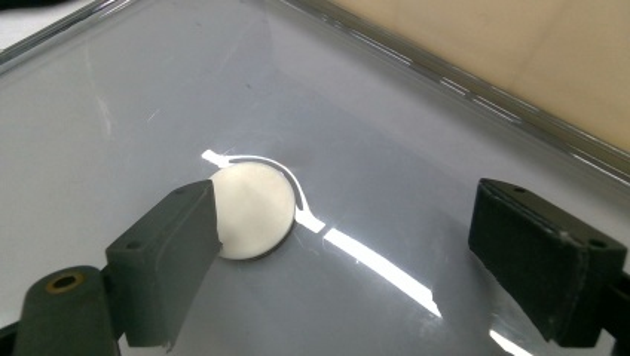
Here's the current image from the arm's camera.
From where the picture was taken, the spot at column 550, row 180 is about 11 cm away.
In camera coordinates, the spot at column 403, row 55 has a depth of 14 cm.
Measured from the camera, the spot at column 592, row 292 is 6 cm away.
